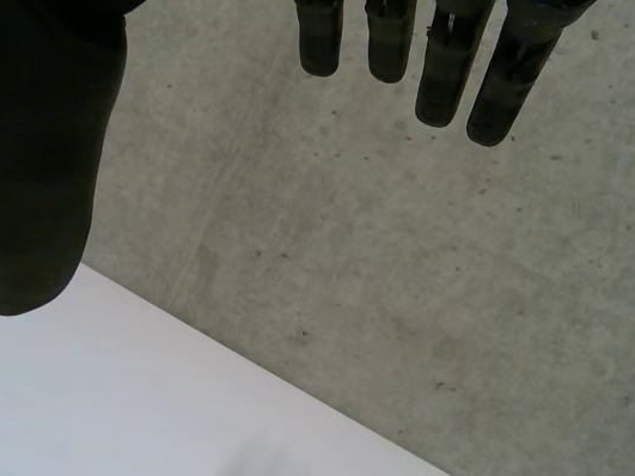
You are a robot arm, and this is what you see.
From this vantage point, how far off is point <304, 132>? Measure in cm. A rough figure will do. Number only. 67
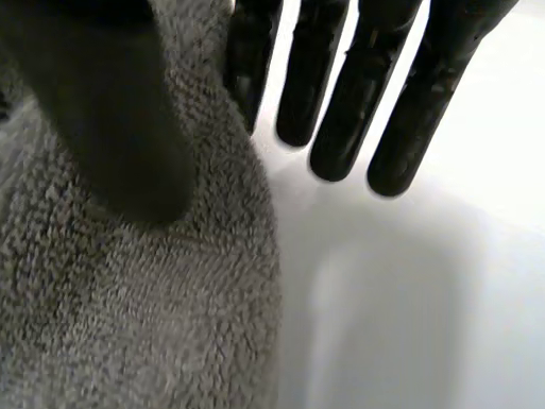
From this vantage point, how far off is point <405, 369>? Measure in cm. A rough figure will do. Number only. 26
